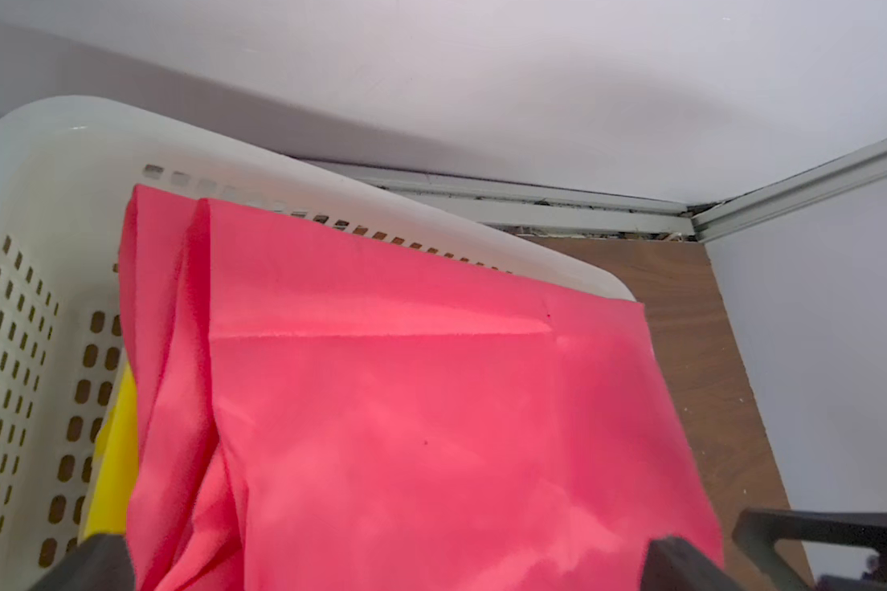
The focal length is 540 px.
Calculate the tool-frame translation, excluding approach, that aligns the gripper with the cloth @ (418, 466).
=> 1.0 centimetres right, 7.0 centimetres down
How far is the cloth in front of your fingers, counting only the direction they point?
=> 7.7 centimetres
